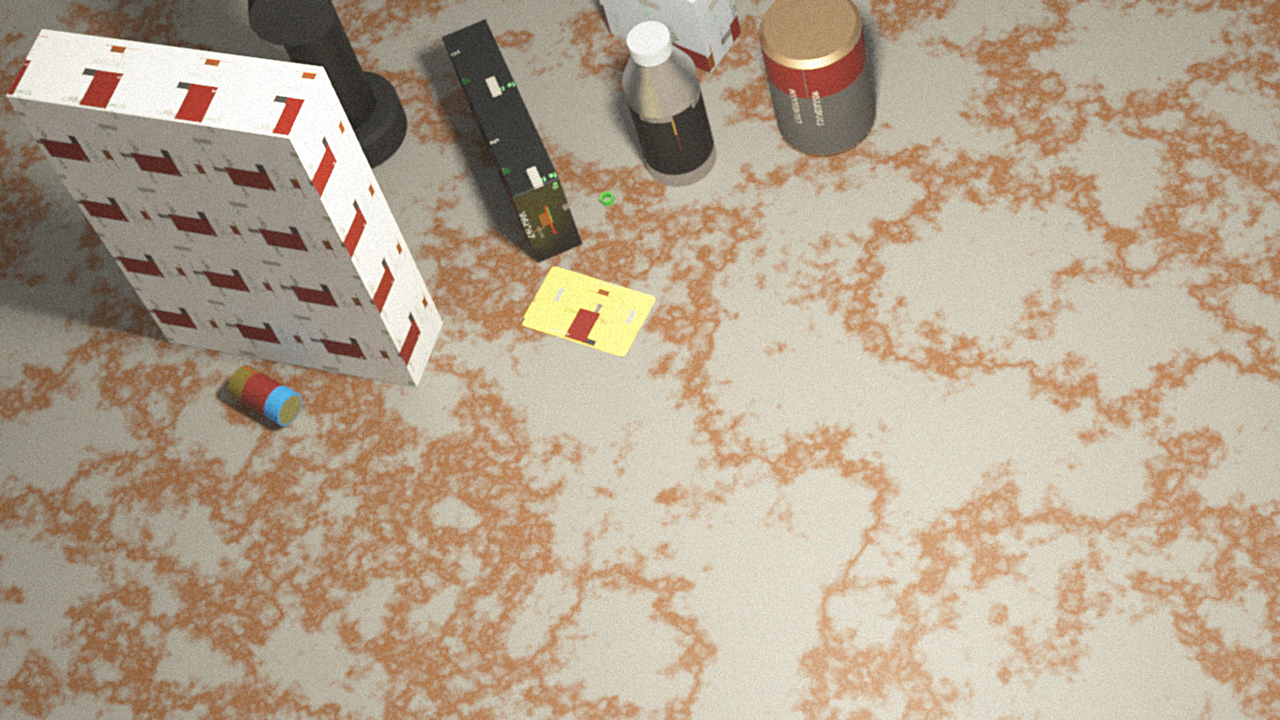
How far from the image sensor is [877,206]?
5.468 ft

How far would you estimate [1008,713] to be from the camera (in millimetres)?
1443

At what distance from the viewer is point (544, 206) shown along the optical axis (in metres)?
1.646

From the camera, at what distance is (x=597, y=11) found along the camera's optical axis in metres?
1.815

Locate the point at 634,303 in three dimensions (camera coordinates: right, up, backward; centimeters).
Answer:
(-0.4, 4.1, -166.0)

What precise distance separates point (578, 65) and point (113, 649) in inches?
22.52

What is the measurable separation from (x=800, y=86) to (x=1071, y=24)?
23.7 cm

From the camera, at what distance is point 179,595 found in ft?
5.251

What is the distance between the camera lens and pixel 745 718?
4.836 feet

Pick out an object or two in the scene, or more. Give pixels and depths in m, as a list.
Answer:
- box (512,141): 1.652 m
- battery (265,395): 1.646 m

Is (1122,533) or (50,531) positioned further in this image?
(50,531)

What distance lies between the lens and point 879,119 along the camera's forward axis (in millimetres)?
1708

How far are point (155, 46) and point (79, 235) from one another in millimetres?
362

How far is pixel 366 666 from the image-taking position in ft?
5.066

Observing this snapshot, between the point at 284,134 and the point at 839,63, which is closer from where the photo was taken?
the point at 284,134

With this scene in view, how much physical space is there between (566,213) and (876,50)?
0.916 feet

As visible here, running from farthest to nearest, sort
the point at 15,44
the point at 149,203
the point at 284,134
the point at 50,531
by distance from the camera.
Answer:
the point at 15,44
the point at 50,531
the point at 149,203
the point at 284,134

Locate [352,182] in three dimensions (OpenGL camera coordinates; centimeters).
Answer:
(-18.9, 11.6, -150.0)
